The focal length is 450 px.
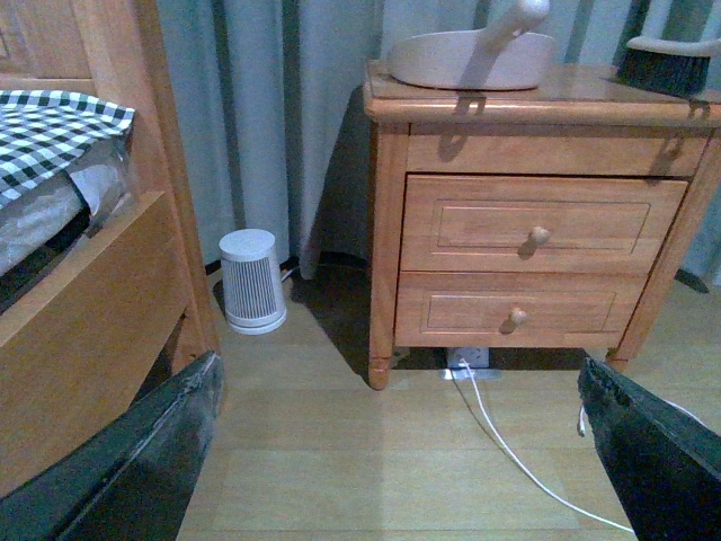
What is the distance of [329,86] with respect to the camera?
0.893m

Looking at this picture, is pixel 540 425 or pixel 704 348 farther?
pixel 704 348

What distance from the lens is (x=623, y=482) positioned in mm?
86

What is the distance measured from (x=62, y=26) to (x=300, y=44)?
437 mm

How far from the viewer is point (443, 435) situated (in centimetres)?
73.9

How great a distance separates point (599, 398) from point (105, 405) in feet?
1.405

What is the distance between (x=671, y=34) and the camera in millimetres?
783

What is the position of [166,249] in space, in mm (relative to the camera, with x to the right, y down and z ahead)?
(-235, -33, 542)

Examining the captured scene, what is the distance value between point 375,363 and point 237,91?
593 millimetres

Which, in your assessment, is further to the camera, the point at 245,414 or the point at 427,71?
the point at 245,414

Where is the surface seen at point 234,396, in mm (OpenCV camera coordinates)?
(-226, 215, 809)

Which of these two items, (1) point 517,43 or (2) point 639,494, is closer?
(2) point 639,494

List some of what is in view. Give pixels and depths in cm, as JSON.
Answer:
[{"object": "bed", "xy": [80, 306], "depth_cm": 37.3}]

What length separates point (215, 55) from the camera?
34.60 inches

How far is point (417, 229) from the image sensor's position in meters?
0.644

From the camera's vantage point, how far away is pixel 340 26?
2.788ft

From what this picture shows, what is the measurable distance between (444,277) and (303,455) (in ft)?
1.169

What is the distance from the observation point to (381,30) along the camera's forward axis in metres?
0.833
